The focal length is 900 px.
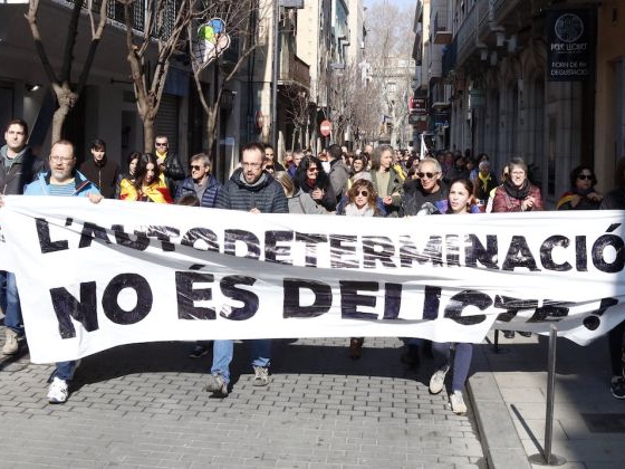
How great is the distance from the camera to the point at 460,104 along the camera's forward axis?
3889cm

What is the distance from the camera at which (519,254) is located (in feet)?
21.7

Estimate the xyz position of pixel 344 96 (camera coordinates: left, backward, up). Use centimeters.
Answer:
(-214, -6068, 925)

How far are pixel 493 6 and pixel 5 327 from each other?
42.4 feet

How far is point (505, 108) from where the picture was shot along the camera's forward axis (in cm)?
2413

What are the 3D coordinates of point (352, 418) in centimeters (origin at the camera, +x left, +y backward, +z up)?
(-28, -648, -132)

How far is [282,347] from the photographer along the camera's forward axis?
870 centimetres

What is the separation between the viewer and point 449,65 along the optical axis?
118ft

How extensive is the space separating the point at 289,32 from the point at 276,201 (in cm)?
3143

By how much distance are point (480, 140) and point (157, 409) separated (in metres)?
25.3

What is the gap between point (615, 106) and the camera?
503 inches

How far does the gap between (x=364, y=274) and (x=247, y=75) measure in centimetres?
2747

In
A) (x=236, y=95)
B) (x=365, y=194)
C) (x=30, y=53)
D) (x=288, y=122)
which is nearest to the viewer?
(x=365, y=194)

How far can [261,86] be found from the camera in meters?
35.7

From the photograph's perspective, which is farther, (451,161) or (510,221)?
(451,161)

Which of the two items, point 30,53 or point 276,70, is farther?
point 276,70

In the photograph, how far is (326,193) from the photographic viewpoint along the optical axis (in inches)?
452

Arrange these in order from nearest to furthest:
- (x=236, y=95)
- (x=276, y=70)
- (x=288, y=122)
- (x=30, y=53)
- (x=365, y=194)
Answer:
(x=365, y=194), (x=30, y=53), (x=276, y=70), (x=236, y=95), (x=288, y=122)

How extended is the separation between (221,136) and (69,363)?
25263 mm

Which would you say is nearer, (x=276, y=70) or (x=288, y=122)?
(x=276, y=70)

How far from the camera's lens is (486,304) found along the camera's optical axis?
6561mm

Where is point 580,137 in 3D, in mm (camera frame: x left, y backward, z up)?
(-4468, -14949, 1607)

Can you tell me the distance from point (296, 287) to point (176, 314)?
35.9 inches
